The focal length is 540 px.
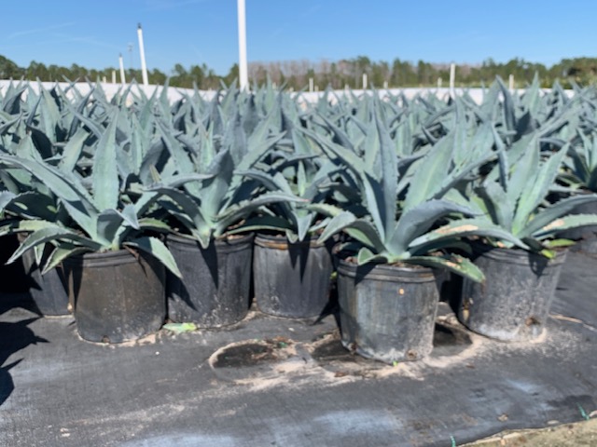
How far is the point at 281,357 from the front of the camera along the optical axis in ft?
8.00

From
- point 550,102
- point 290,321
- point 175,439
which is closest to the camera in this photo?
point 175,439

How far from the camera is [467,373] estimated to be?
229cm

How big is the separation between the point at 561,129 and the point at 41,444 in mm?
3919

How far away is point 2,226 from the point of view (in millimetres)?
2518

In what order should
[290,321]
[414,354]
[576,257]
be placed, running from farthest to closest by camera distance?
1. [576,257]
2. [290,321]
3. [414,354]

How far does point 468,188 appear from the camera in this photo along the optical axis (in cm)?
261

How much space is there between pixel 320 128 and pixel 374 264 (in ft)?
4.68

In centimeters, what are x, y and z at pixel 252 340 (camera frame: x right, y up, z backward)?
(-22, -57, -261)

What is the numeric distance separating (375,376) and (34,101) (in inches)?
112

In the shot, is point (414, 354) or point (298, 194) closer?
point (414, 354)

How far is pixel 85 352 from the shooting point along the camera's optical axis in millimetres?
2465

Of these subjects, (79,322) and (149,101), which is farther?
(149,101)

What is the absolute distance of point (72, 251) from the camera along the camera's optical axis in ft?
7.64

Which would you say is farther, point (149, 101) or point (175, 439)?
point (149, 101)

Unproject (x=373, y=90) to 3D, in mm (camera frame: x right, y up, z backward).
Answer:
(433, 767, -3109)

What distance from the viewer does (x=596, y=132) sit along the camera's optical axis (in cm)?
366

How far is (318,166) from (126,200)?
107 cm

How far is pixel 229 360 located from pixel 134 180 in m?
1.00

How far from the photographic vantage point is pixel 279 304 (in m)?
2.87

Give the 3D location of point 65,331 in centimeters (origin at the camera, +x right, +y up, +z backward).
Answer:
(-116, -54, -269)

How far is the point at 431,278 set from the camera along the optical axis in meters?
2.28

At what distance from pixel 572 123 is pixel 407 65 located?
3095 cm
